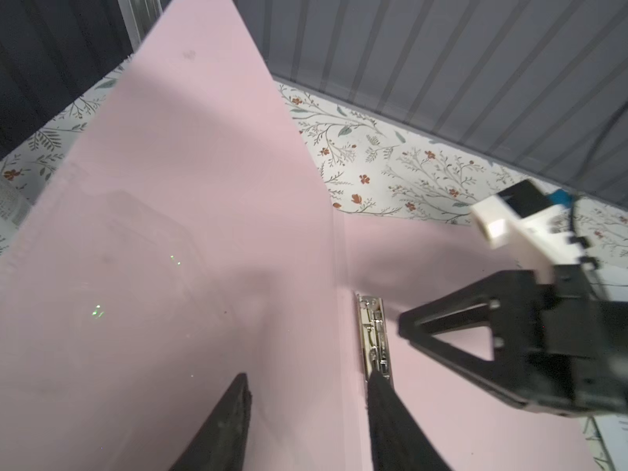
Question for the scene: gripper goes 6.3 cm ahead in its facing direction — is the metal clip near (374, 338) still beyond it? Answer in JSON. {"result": true}
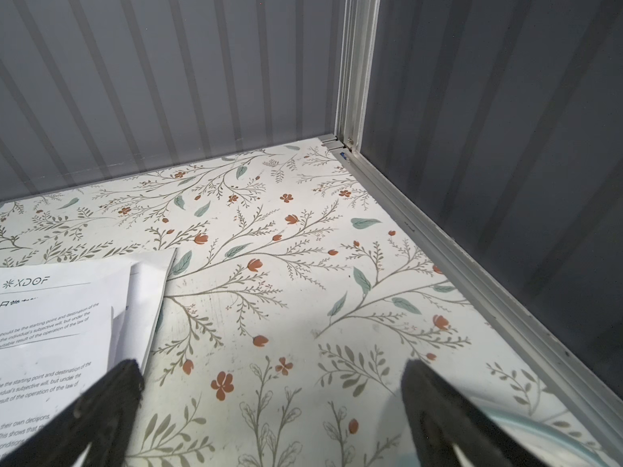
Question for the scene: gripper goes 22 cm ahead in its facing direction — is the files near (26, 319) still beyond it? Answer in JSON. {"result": false}
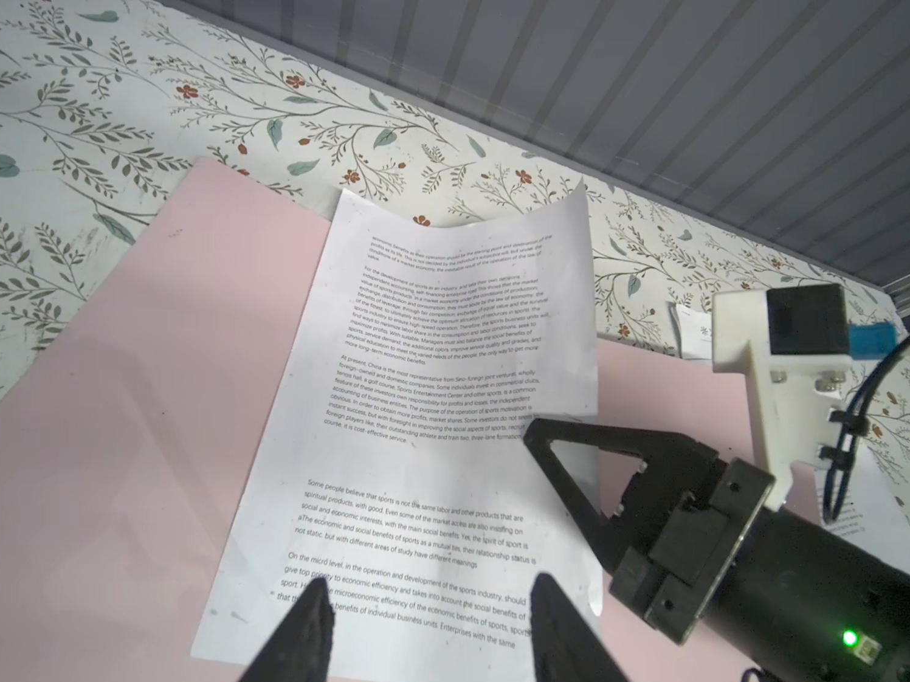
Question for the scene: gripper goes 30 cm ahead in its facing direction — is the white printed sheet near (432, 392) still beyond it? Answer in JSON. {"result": false}
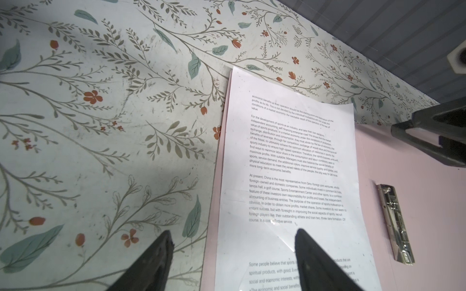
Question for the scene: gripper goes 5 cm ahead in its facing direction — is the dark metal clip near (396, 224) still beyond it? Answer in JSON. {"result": true}
